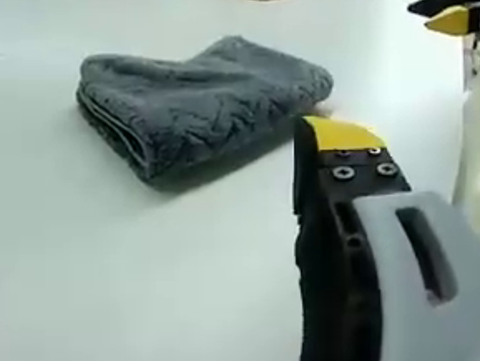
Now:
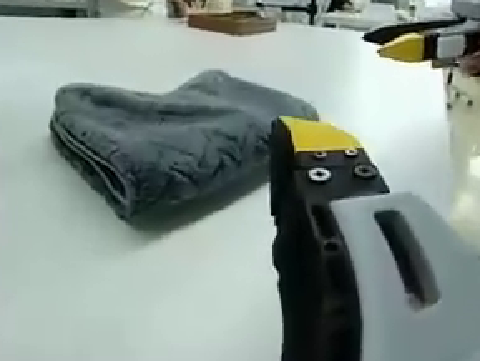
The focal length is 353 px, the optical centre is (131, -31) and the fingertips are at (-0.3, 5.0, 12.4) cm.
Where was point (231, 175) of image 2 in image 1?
[245, 139]
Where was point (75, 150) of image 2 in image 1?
[100, 117]
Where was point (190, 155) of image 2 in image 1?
[204, 119]
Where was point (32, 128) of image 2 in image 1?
[59, 99]
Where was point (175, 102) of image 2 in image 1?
[193, 69]
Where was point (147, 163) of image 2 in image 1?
[163, 128]
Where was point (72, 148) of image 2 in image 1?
[97, 116]
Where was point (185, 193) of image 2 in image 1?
[199, 156]
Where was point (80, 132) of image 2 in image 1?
[103, 100]
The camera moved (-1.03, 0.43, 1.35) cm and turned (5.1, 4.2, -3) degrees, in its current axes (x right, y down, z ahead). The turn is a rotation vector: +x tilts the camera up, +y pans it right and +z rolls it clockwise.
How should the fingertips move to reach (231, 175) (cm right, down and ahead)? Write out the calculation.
In image 1: (245, 139)
Lens distortion: too large to triangulate
Depth by eye ≈ 22.8 cm
Right of the camera ≈ 7.6 cm
Down from the camera ≈ 15.6 cm
Offset = (right, down, depth) - fingertips = (7.6, 15.6, 22.8) - (-0.3, 5.0, 12.4) = (7.9, 10.6, 10.4) cm
Is that point where the fingertips would close? no
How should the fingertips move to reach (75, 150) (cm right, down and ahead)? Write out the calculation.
In image 1: (100, 117)
Lens distortion: too large to triangulate
Depth by eye ≈ 26.8 cm
Right of the camera ≈ -4.7 cm
Down from the camera ≈ 15.2 cm
Offset = (right, down, depth) - fingertips = (-4.7, 15.2, 26.8) - (-0.3, 5.0, 12.4) = (-4.4, 10.2, 14.4) cm
Is that point where the fingertips would close? no
